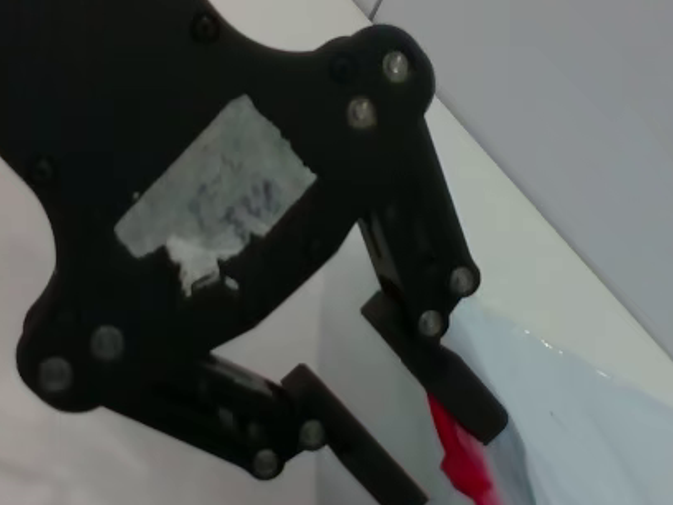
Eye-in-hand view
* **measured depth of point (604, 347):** 0.44 m
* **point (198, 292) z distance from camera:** 0.13 m
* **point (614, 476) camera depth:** 0.37 m
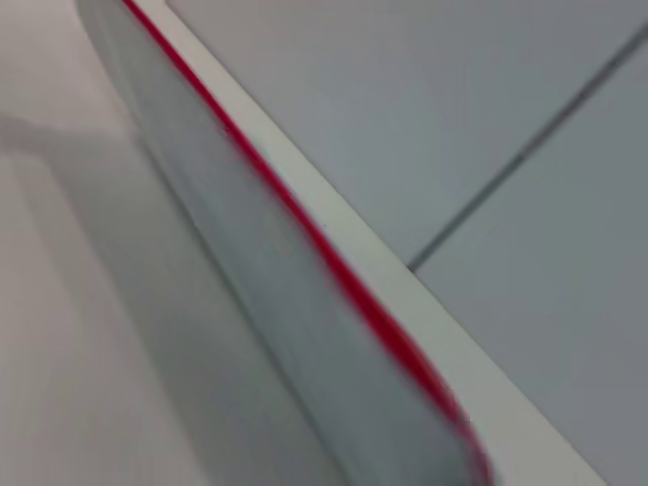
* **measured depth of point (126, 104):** 0.39 m
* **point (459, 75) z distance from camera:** 0.37 m
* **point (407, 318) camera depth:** 0.39 m
